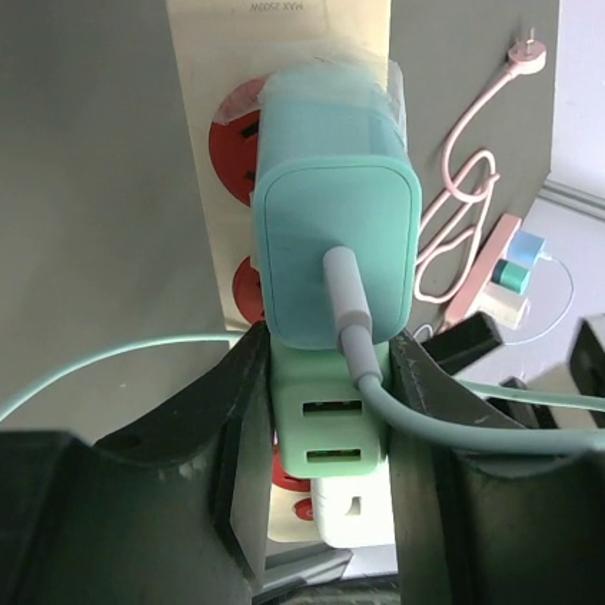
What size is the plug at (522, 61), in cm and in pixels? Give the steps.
Physical size ≈ 4.3 cm
Edge pixels: (511, 73), (541, 43)
Size in pixels = sqrt((541 - 511)^2 + (73 - 43)^2) = 42 px
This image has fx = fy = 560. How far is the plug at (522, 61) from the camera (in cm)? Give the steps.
Depth = focal length * physical size / size in pixels = 560 * 4.3 / 42 = 57.3 cm
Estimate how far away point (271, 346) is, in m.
0.121
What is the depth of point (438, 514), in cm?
6.8
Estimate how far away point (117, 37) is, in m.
0.213
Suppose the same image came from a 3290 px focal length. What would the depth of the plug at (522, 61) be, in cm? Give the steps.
Depth = focal length * physical size / size in pixels = 3290 * 4.3 / 42 = 336.8 cm
